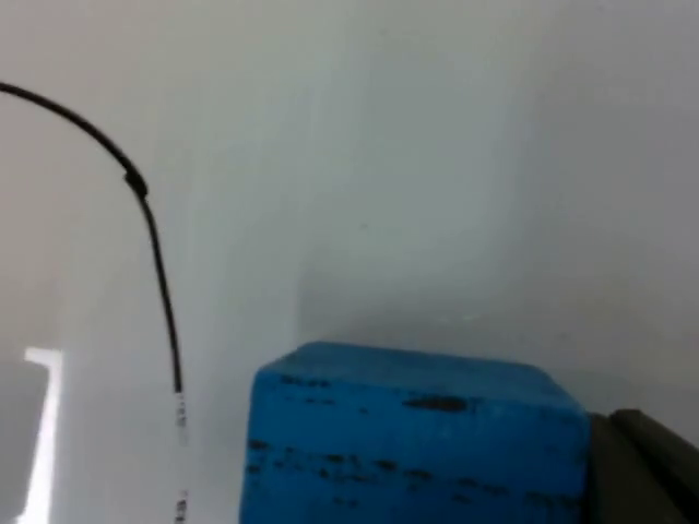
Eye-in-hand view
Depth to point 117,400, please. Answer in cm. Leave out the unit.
16.2
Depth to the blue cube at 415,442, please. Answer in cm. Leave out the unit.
10.2
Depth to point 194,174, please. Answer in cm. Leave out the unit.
16.1
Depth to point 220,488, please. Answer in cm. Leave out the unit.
15.8
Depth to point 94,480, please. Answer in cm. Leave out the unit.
16.2
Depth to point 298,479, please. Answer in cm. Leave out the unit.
10.5
